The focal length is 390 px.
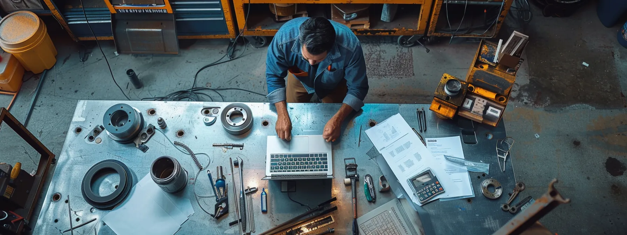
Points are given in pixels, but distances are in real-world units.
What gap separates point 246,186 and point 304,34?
787 mm

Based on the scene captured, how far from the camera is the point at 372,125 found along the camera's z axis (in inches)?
82.0

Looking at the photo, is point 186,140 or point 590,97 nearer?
point 186,140

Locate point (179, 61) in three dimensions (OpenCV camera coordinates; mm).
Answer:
(-1182, -495, 3408)

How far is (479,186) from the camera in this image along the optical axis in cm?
190

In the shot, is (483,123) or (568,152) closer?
(483,123)

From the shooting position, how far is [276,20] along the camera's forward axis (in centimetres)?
325

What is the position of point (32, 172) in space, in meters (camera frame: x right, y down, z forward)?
(-2.02, 0.40, 2.79)

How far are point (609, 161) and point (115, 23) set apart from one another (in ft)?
13.2

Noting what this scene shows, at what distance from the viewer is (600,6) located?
11.5 ft

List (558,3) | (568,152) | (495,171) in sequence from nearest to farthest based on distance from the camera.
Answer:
1. (495,171)
2. (568,152)
3. (558,3)

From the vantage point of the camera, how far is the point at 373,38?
3.53 meters

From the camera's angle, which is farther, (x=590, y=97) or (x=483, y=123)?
(x=590, y=97)

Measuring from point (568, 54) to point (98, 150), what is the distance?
3664 millimetres

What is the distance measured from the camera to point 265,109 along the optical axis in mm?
2121

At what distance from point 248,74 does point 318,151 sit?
5.34 feet

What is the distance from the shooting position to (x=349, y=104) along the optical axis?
204 centimetres

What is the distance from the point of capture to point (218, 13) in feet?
10.3

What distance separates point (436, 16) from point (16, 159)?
135 inches

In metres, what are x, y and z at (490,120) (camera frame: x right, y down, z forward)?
(0.92, 0.02, 2.00)

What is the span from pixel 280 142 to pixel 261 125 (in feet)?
0.59

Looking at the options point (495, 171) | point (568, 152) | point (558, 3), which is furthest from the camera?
point (558, 3)

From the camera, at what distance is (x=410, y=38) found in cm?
337
